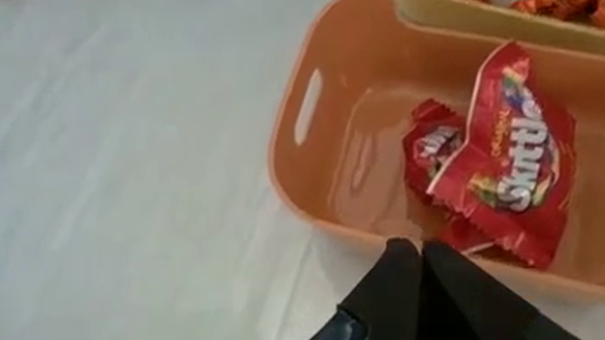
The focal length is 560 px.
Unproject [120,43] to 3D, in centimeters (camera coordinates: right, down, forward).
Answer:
(-9.7, -6.8, 30.7)

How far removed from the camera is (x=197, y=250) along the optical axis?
252mm

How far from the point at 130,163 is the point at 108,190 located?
16 mm

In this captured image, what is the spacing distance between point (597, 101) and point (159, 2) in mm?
232

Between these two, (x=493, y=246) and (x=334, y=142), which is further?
(x=334, y=142)

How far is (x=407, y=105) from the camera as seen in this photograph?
0.257 metres

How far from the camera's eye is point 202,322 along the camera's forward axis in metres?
0.239

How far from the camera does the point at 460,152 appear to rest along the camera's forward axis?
0.674 feet

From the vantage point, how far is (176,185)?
0.267 m

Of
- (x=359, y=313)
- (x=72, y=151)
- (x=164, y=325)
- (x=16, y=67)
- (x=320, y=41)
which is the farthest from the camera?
(x=16, y=67)

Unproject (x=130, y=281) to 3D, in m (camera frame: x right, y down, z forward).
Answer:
(-0.075, 0.049, 0.251)

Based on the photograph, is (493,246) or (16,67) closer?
(493,246)

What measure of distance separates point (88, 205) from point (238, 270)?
82 millimetres

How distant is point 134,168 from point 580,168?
0.207 metres

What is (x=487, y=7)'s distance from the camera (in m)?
0.229

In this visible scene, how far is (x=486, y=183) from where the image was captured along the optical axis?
20.0cm

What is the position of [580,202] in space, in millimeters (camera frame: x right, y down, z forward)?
(119, 14, 227)

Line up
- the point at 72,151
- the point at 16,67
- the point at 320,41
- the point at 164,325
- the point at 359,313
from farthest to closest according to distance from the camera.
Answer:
the point at 16,67
the point at 72,151
the point at 164,325
the point at 320,41
the point at 359,313

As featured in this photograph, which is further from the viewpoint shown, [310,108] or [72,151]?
[72,151]

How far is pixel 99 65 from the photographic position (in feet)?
0.993

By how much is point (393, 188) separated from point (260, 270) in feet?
0.225

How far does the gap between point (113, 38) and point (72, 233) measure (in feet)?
0.360

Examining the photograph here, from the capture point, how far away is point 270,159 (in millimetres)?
194
